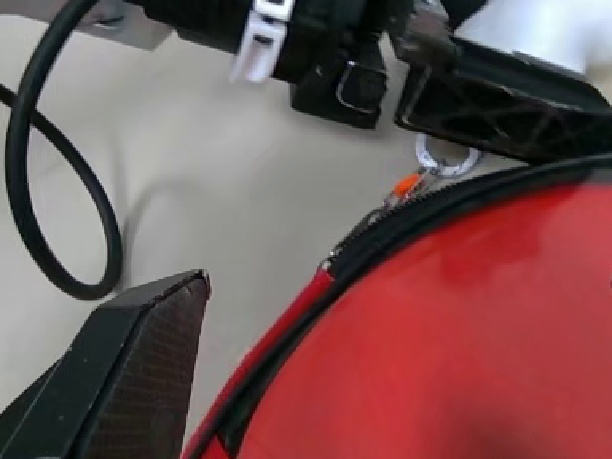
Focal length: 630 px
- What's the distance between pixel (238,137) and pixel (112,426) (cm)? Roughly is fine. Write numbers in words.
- Eighteen centimetres.
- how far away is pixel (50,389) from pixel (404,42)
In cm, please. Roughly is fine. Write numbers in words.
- Twelve centimetres.
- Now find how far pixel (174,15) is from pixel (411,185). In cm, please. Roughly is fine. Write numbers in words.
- Nine centimetres.
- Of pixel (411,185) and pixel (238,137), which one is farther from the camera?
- Pixel (238,137).
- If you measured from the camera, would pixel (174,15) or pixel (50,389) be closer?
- Pixel (50,389).
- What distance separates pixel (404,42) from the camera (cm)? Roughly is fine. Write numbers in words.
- Fifteen centimetres.
